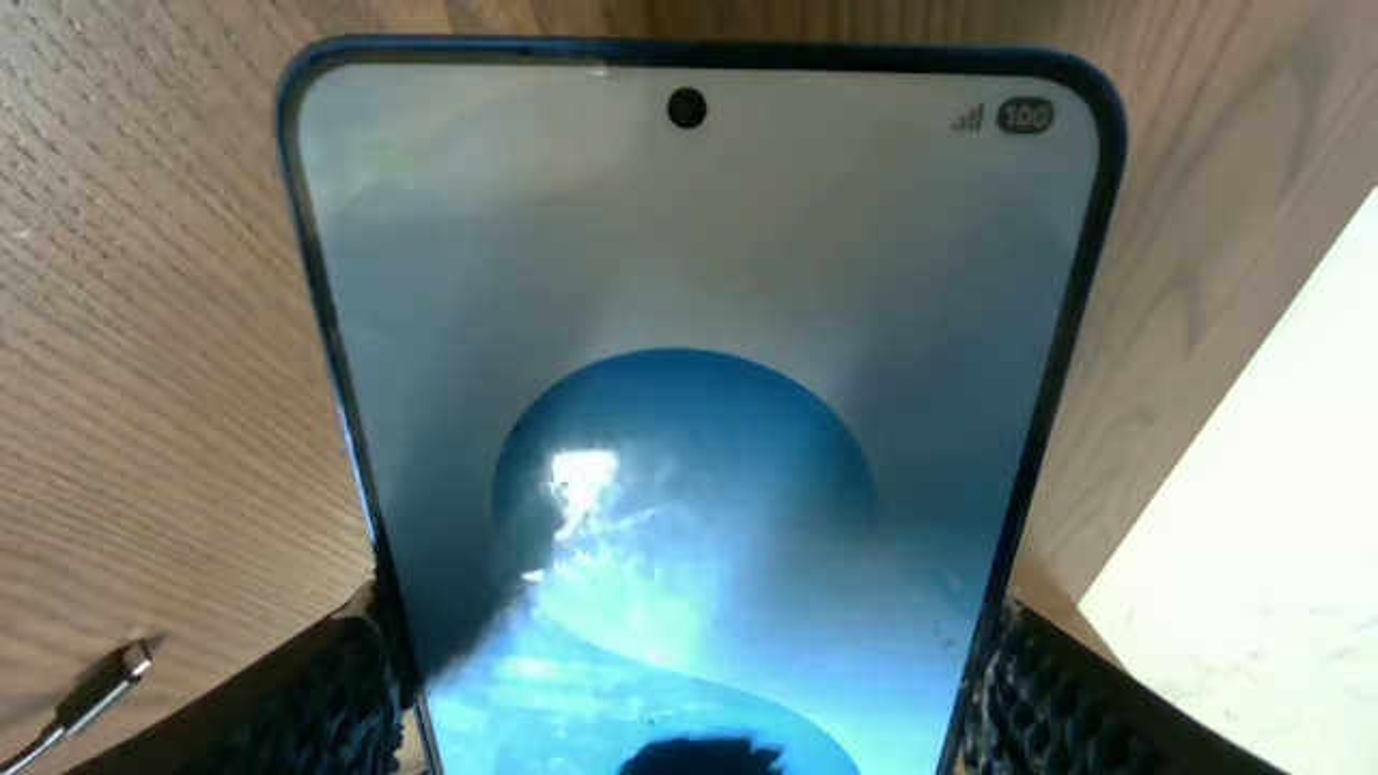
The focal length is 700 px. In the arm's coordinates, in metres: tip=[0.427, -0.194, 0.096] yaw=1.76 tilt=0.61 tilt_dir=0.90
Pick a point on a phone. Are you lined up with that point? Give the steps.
Phone: pixel (700, 265)
Spot straight below the gripper: (687, 636)
Offset right in the image ≈ 0.009 m
Offset up in the image ≈ 0.051 m
Image right, in the arm's axes = (cos(yaw), sin(yaw)) = (cos(1.76), sin(1.76)) = (-0.188, 0.982)
Image up, in the arm's axes = (-sin(yaw), cos(yaw)) = (-0.982, -0.188)
Move = offset right · image right + offset up · image up = 0.009 · (-0.188, 0.982) + 0.051 · (-0.982, -0.188) = (-0.052, -0.001) m
Target = tip + move = (0.427, -0.194) + (-0.052, -0.001) = (0.375, -0.195) m
Length of the move = √((-0.052)² + (-0.001)²) = 0.052 m
Lined up (within 0.02 m)? 0.052 ≥ 0.02, so no
